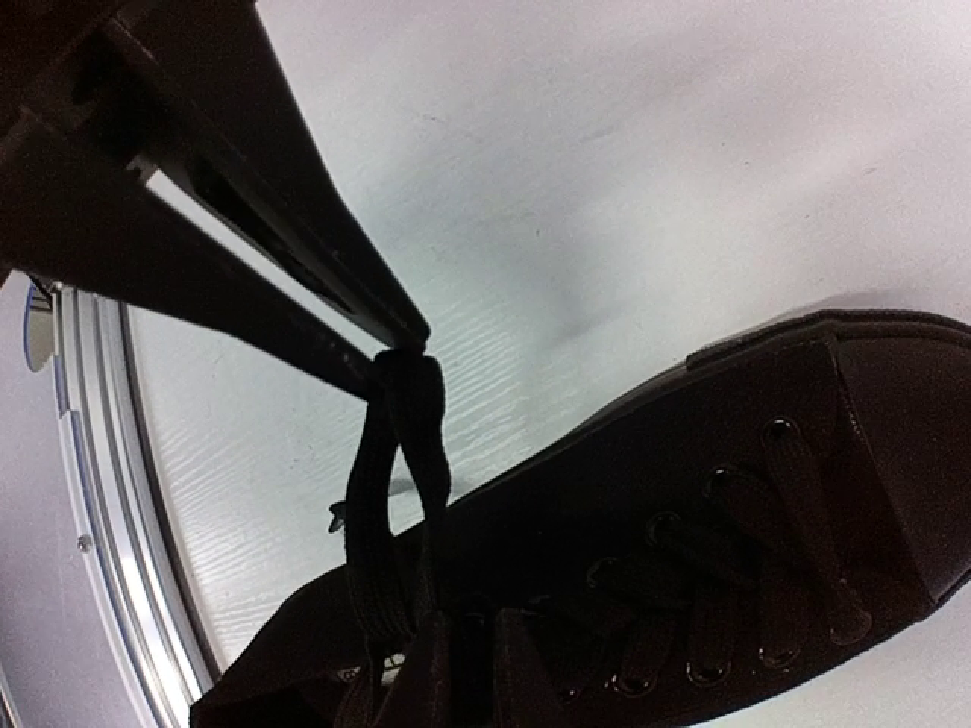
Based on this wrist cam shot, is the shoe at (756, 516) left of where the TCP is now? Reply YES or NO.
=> NO
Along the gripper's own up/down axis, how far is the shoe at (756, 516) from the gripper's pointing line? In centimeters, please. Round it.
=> 2 up
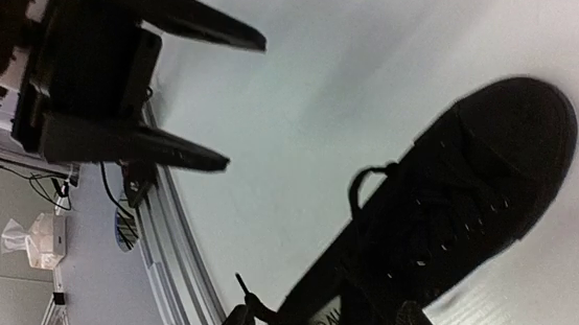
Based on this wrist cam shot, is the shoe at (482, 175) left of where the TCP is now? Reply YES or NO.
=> NO
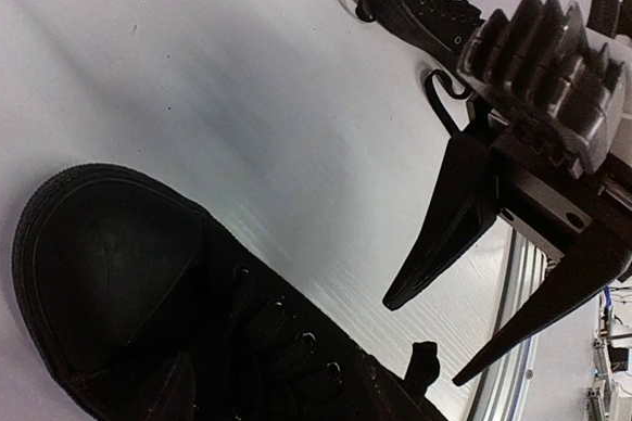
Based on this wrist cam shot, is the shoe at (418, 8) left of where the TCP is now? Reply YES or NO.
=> NO
